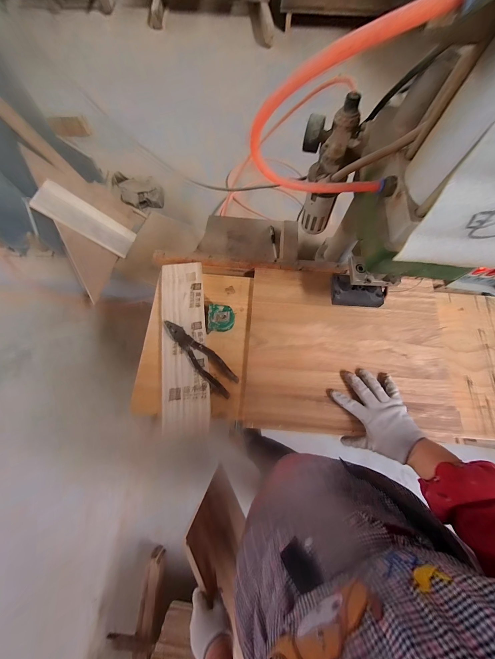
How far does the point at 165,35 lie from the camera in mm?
1771

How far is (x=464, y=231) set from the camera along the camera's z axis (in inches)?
9.27

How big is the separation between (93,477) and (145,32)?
2.90m

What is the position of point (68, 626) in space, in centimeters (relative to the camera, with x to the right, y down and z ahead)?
(-67.2, 111.4, 90.4)

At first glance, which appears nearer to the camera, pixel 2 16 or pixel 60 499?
pixel 60 499

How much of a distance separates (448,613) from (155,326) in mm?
538

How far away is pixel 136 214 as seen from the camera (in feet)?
4.01

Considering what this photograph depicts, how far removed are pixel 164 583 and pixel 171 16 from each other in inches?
131.56

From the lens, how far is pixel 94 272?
1068 mm

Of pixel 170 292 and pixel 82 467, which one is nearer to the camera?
pixel 170 292

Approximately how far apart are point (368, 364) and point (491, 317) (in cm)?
33.0

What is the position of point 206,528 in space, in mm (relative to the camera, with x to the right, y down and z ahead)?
(-100, 491, 593)

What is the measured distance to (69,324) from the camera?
1.27 meters

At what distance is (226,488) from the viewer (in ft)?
2.60

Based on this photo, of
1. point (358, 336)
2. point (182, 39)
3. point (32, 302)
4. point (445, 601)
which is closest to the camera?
point (445, 601)

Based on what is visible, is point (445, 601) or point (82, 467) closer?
point (445, 601)

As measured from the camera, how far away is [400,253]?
0.27 metres

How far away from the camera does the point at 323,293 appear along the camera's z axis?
540 mm

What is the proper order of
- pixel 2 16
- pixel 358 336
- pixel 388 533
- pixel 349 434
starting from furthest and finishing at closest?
pixel 2 16 > pixel 358 336 > pixel 349 434 > pixel 388 533

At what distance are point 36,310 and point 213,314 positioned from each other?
121.1cm

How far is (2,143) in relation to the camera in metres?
0.87

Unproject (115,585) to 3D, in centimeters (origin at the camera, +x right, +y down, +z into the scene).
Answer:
(-53.5, 103.5, 97.5)

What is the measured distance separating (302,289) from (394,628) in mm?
484
